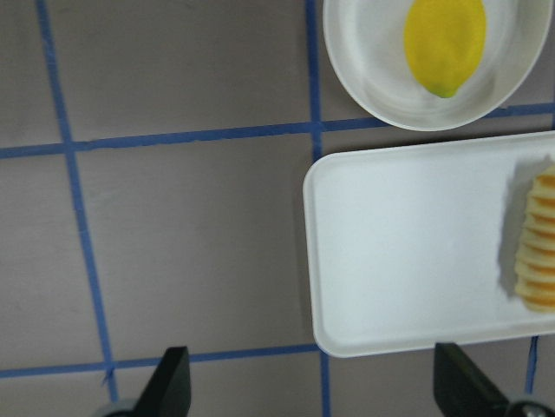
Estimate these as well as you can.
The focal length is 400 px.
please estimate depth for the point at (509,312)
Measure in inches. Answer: 17.4 in
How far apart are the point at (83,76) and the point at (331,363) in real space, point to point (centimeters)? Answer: 39.0 cm
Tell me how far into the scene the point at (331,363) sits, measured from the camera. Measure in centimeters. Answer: 45.6 cm
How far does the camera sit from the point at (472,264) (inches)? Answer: 16.7 in
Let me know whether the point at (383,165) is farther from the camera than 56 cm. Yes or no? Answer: No
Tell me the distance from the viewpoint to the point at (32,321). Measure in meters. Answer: 0.431 m
